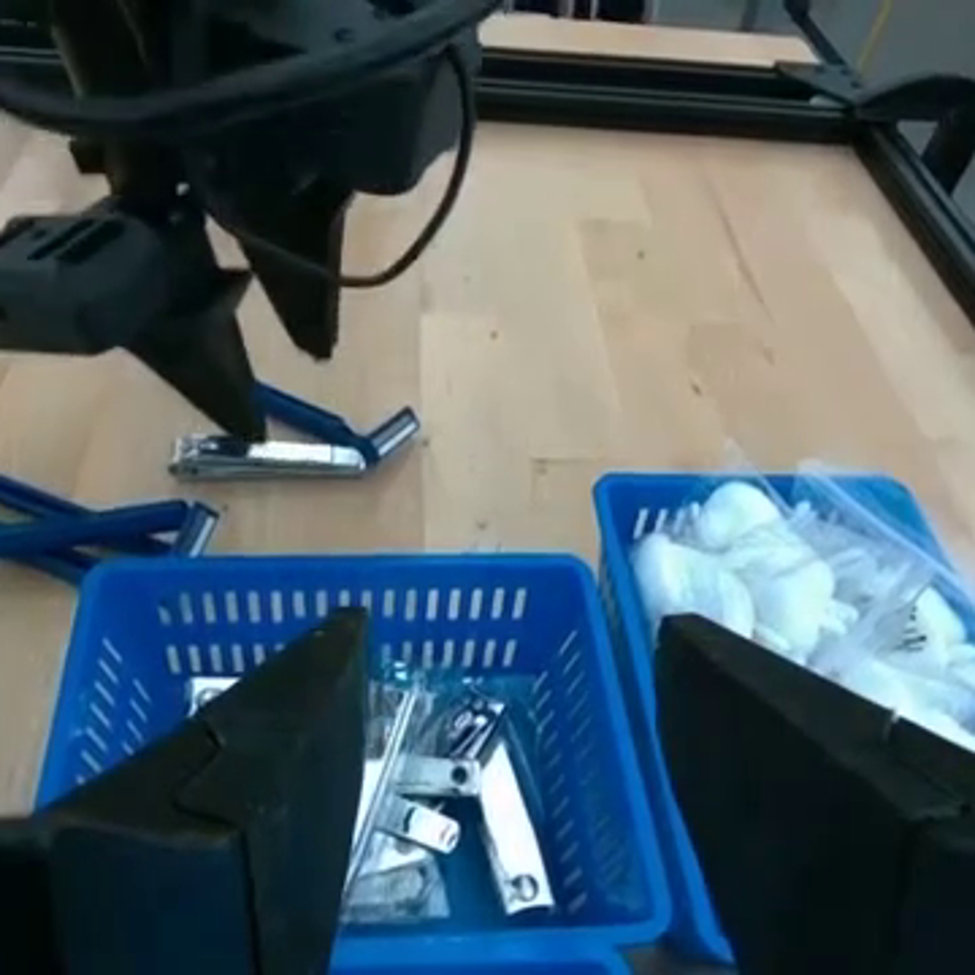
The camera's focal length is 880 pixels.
Along the viewing direction, how far away is the blue plastic compartment tray near (475, 613)? Report lengths in centimeters.
28.2 cm
